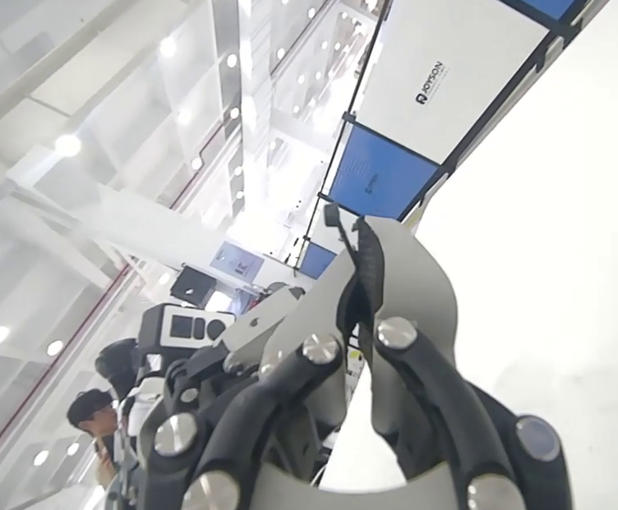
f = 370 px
What's the difference between how far the surface at (112, 129) is and how far the surface at (517, 250) is from the camera?
[A] 1.30 metres
[B] 2.32 metres
[C] 7.44 metres
[D] 4.15 metres
-> [D]
Which is nearer to the camera, would you say: the surface at (150, 153) or the surface at (587, 228)?
[A] the surface at (150, 153)
[B] the surface at (587, 228)
-> [B]
Depth-wise, the surface at (431, 461) or the surface at (359, 120): which comes first?
[A] the surface at (359, 120)
[B] the surface at (431, 461)
-> [B]
